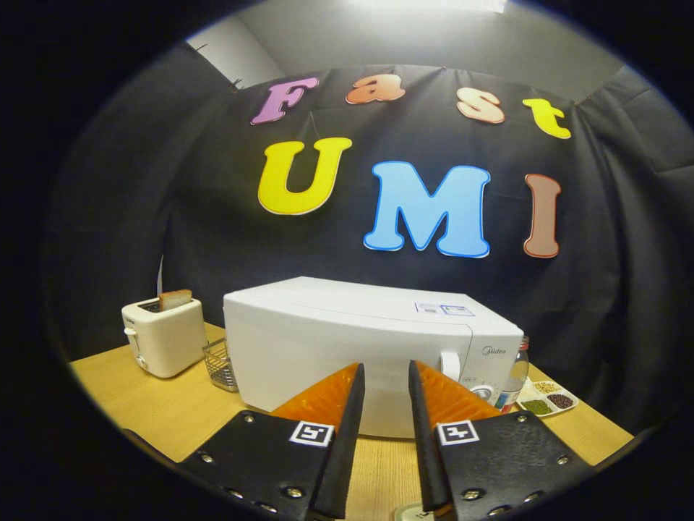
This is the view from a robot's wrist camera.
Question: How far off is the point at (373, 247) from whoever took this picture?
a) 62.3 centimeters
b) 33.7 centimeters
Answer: a)

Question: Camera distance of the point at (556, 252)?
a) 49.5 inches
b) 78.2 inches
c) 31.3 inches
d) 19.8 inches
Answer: d)

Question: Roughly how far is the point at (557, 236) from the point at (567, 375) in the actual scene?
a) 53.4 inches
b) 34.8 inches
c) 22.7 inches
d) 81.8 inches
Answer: c)

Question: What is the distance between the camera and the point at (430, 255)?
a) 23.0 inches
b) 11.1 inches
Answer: a)

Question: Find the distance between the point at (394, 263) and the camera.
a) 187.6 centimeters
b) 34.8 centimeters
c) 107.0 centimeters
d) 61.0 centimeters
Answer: d)

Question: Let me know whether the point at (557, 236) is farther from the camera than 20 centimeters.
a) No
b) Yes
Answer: b)

